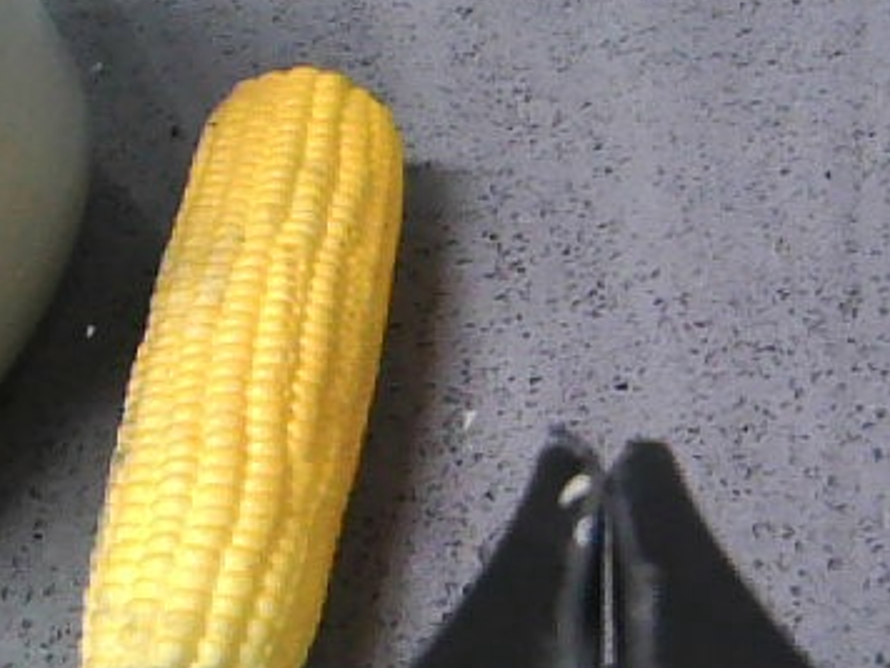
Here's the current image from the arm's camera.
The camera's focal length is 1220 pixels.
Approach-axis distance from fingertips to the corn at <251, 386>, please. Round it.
Approx. 11 centimeters
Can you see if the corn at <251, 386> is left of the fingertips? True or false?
True
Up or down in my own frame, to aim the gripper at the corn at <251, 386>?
Down
